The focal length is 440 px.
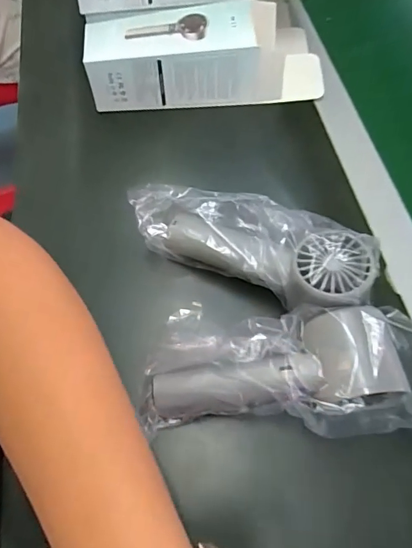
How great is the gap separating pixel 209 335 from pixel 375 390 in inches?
4.10

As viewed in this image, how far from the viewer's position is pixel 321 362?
0.274 meters

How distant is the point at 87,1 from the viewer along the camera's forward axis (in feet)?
1.353

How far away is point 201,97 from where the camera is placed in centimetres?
43.7

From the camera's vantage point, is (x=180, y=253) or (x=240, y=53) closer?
(x=180, y=253)

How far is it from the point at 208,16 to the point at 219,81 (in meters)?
0.061

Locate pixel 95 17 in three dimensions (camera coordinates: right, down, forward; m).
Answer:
(-0.107, -0.249, 0.416)

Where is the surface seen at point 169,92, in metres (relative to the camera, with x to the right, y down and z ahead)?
(-0.037, -0.180, 0.430)

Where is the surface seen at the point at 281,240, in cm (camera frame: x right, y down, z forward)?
(5.2, -2.3, 30.0)

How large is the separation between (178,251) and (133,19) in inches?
9.49

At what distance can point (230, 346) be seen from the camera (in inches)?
10.58

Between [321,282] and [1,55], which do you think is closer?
[321,282]

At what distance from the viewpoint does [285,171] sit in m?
0.535

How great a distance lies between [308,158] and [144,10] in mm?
234

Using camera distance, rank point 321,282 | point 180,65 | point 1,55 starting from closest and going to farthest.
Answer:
1. point 321,282
2. point 180,65
3. point 1,55

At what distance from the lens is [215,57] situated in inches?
16.07

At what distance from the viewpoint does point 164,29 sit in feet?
1.348

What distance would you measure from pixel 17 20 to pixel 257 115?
66.3 cm

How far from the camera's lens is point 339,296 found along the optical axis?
281mm

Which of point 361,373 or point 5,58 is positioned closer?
point 361,373

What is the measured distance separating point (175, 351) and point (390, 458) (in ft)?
0.526

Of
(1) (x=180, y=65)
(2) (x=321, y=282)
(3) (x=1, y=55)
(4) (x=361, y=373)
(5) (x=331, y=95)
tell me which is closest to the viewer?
(4) (x=361, y=373)

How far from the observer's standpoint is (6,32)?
0.831m
